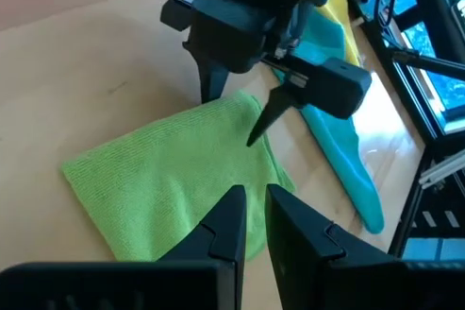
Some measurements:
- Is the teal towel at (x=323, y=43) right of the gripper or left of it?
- Right.
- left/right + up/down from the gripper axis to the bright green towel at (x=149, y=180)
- 7.4 cm left; 6.2 cm down.
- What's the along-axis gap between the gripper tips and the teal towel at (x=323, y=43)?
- 39.5 cm.
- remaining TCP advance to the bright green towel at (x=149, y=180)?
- 14.2 cm.
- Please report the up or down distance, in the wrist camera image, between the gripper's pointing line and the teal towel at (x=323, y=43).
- 4.5 cm up.
